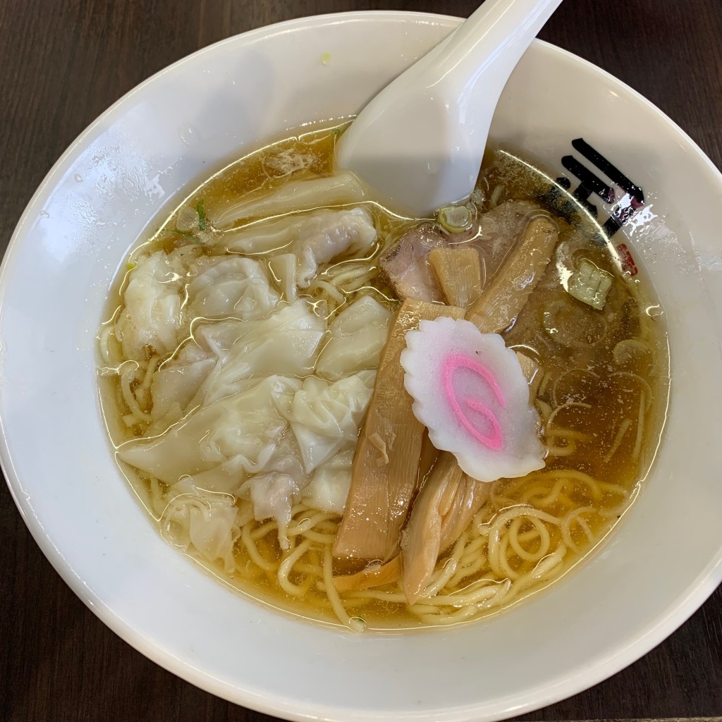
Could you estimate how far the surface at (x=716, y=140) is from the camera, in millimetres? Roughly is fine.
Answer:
257 mm
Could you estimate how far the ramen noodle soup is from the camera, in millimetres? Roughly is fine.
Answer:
205 mm
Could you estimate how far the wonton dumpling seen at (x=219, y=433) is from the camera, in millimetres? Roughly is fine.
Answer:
205 mm
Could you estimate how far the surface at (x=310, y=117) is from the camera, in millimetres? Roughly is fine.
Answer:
244 mm
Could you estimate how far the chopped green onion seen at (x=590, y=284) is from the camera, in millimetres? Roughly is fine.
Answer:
231 mm
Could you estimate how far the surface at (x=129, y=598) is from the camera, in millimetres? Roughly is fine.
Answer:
176 mm
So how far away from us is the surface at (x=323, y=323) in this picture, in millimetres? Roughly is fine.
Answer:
226 mm
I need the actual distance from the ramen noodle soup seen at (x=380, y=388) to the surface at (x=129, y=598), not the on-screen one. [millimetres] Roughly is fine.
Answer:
83 mm
